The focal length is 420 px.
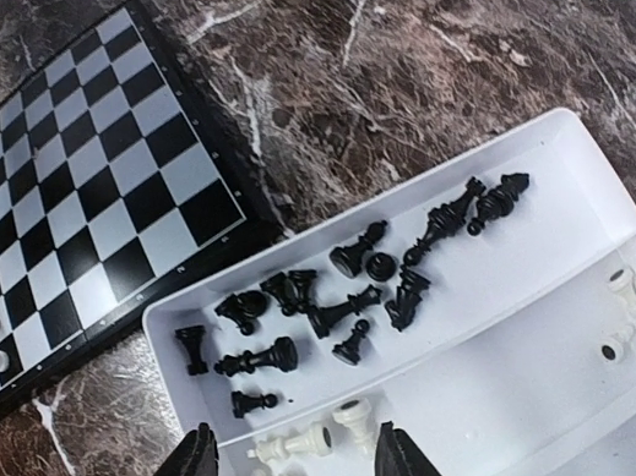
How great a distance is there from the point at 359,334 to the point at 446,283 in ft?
0.180

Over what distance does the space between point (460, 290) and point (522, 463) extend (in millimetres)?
103

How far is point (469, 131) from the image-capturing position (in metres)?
0.246

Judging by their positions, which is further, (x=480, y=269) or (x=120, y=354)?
(x=120, y=354)

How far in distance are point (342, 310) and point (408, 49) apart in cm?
18.5

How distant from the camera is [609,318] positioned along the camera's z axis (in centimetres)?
19.9

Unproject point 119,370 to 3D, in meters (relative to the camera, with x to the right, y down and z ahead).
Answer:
(-0.126, 0.085, 0.238)

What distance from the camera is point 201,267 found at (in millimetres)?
232

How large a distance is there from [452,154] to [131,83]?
0.771 feet

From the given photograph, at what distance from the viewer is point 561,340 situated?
0.201 m

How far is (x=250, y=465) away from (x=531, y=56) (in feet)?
1.050

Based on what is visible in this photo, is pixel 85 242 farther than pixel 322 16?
No

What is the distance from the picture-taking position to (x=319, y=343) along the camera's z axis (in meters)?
0.223

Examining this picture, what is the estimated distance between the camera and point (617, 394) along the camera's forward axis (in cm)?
18.6

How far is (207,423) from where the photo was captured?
0.681 ft

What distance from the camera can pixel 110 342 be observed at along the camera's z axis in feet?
0.778

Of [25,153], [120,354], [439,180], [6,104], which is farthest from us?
[6,104]

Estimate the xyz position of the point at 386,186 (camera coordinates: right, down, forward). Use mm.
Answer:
(41, -30, 245)

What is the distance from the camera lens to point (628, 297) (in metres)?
0.196

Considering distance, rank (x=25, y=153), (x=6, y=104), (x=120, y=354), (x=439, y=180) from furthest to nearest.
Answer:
1. (x=6, y=104)
2. (x=25, y=153)
3. (x=120, y=354)
4. (x=439, y=180)

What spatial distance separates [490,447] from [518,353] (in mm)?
53

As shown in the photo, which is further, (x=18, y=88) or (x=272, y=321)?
(x=18, y=88)

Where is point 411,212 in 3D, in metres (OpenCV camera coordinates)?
(0.052, -0.014, 0.229)
